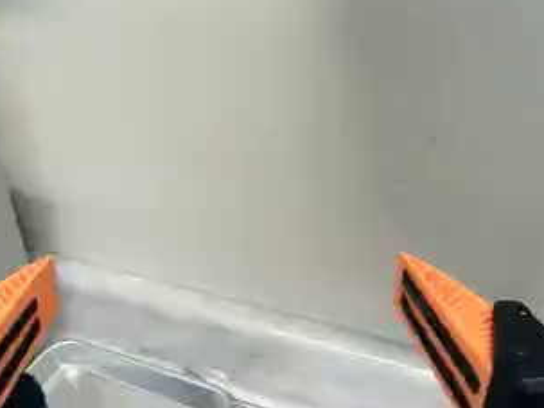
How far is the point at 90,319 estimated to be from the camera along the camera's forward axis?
0.512 metres

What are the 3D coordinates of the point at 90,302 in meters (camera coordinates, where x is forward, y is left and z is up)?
(0.502, 0.217, -0.117)

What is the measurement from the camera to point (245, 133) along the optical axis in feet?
1.227

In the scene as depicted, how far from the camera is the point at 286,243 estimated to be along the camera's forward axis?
1.373 ft

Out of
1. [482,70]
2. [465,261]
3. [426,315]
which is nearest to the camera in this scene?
[426,315]

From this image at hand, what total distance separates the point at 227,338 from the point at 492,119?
321mm

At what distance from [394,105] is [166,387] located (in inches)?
14.54

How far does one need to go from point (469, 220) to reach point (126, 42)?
32.3 centimetres

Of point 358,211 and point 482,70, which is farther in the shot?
point 358,211

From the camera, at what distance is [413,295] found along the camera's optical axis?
0.576ft

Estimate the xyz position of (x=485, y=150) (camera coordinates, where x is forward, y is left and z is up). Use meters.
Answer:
(0.329, -0.153, 0.041)

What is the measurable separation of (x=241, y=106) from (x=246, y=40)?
56mm

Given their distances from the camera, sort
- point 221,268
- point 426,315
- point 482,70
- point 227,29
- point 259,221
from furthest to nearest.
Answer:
point 221,268, point 259,221, point 227,29, point 482,70, point 426,315

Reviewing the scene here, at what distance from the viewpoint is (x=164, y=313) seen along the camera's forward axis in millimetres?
476

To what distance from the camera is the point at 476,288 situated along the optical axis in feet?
1.269

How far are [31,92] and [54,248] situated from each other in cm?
20.5

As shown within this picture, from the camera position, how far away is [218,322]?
460 mm

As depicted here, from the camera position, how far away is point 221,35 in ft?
1.104

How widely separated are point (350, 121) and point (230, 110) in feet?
0.333

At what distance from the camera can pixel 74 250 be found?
20.19 inches

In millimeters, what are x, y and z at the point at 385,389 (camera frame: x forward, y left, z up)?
(432, -103, -170)

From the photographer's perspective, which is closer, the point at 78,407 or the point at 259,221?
the point at 259,221
